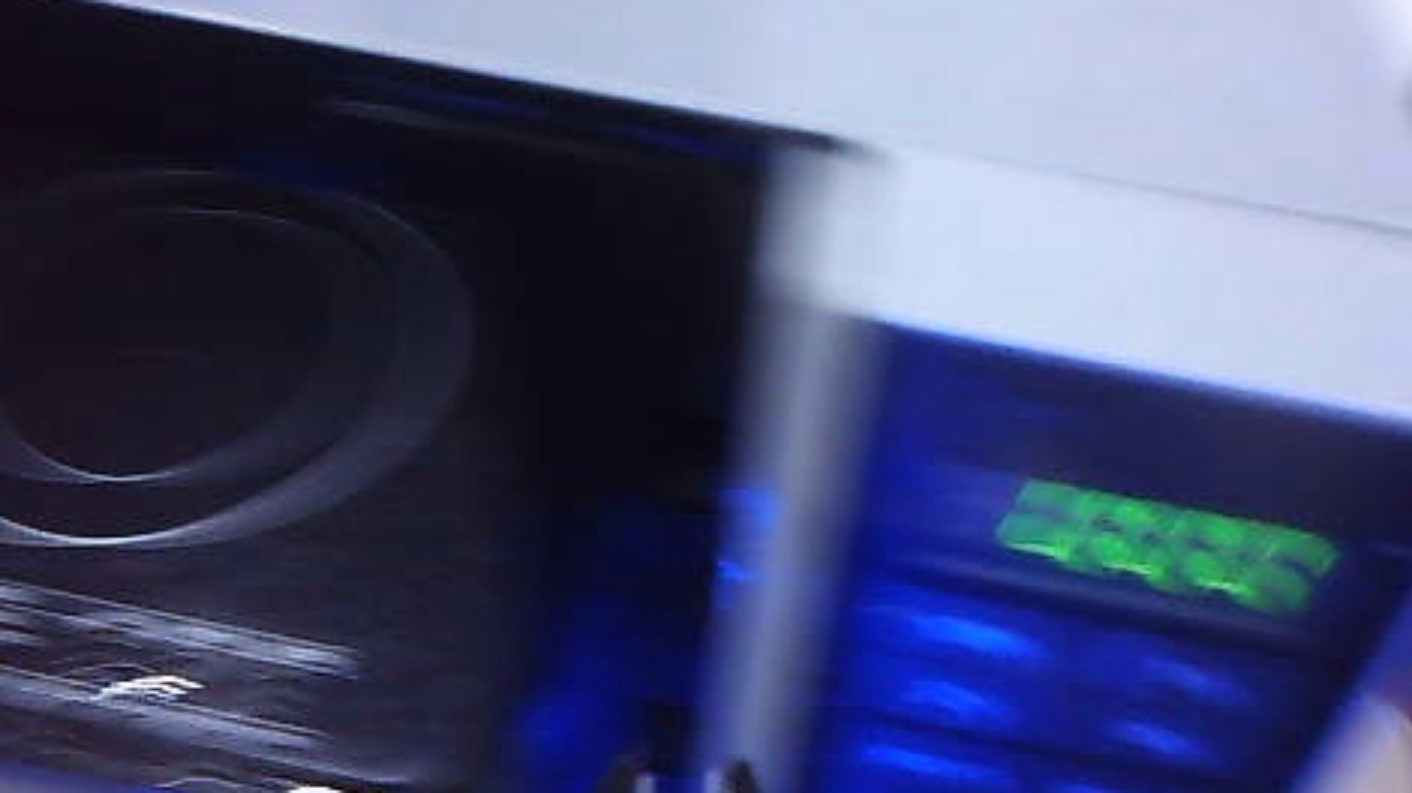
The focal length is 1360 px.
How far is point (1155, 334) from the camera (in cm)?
14.7
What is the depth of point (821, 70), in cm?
17.7
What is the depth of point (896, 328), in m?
0.144
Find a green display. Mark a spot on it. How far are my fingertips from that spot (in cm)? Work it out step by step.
Where the fingertips would meet: pixel (679, 776), depth ≈ 9.6 cm
Green display: pixel (1188, 551), depth ≈ 15.5 cm
Forward = object depth - fingertip depth = 15.5 - 9.6 = 5.9 cm
Right of the fingertips ≈ 5.2 cm
Down from the fingertips ≈ -0.2 cm
Straight-line distance = sqrt(forward^2 + right^2 + down^2) = sqrt(5.9^2 + 5.2^2 + (-0.2)^2) = 7.9 cm
